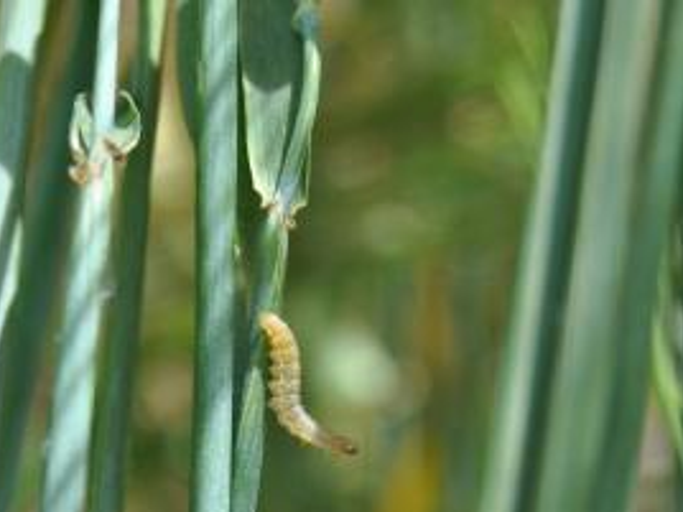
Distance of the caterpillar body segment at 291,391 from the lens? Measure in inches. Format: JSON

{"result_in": 9.2}

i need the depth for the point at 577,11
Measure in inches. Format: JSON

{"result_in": 8.3}

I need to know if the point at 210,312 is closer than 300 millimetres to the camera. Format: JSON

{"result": true}

